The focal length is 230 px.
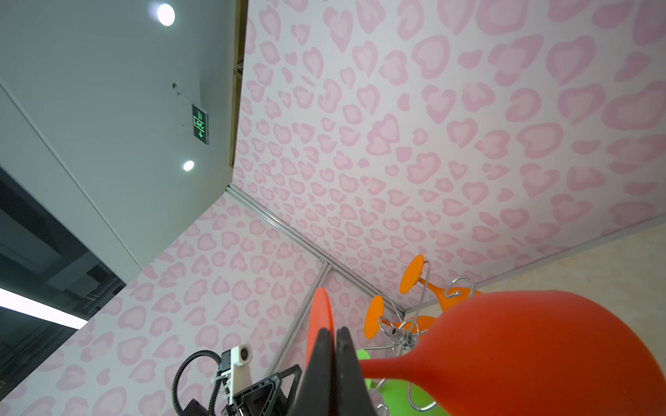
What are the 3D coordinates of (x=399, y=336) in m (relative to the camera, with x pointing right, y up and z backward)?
(0.098, -0.172, -0.337)

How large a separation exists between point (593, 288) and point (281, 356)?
84.0 centimetres

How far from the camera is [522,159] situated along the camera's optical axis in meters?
0.49

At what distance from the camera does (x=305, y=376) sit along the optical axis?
0.07 metres

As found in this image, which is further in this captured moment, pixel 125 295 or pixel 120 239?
pixel 120 239

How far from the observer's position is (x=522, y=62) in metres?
0.41

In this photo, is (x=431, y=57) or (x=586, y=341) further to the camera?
(x=431, y=57)

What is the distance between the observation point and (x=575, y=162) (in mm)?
455

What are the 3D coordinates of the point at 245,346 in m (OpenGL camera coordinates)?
(-0.161, -0.243, -0.440)

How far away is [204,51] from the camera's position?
6.429ft

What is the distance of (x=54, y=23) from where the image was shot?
112.0 centimetres

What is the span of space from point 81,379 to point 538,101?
4.088 ft

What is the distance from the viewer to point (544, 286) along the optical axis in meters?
0.54

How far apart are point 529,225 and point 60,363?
1.27 metres

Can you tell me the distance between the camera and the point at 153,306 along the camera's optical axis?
76.4 cm

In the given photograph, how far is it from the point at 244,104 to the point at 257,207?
0.42 m

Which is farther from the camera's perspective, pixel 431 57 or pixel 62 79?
pixel 62 79
